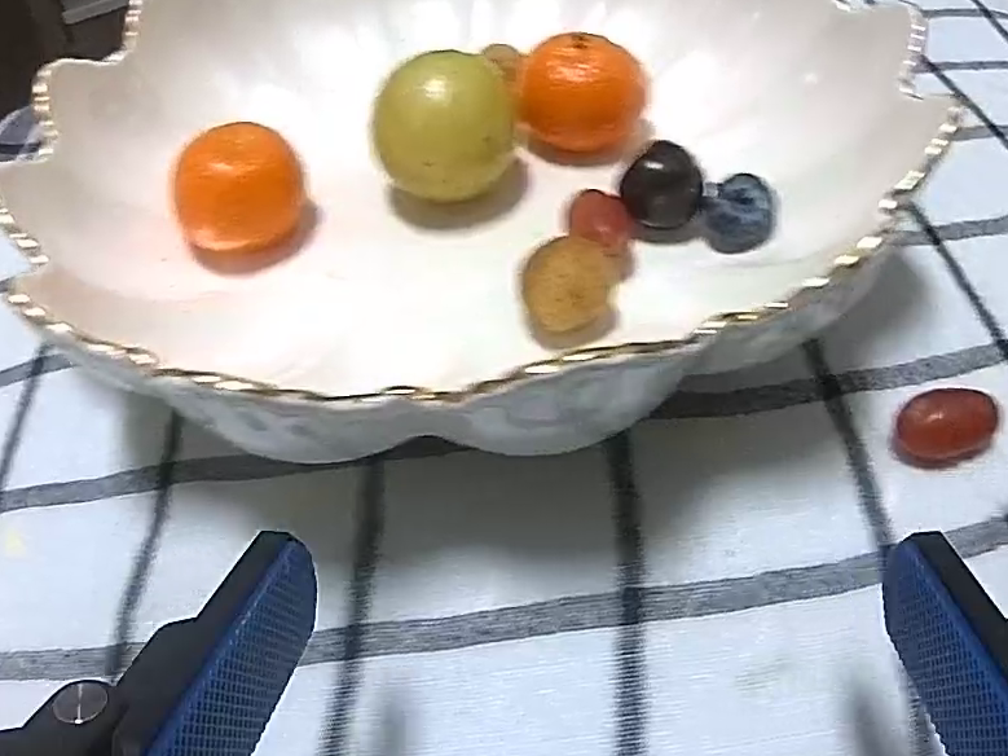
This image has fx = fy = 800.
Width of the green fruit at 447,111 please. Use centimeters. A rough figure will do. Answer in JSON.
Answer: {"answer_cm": 4}
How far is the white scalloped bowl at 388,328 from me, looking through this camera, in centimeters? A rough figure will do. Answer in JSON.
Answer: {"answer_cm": 21}
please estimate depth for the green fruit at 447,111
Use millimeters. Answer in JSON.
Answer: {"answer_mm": 221}
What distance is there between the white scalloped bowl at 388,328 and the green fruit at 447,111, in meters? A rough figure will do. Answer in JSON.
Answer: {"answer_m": 0.06}
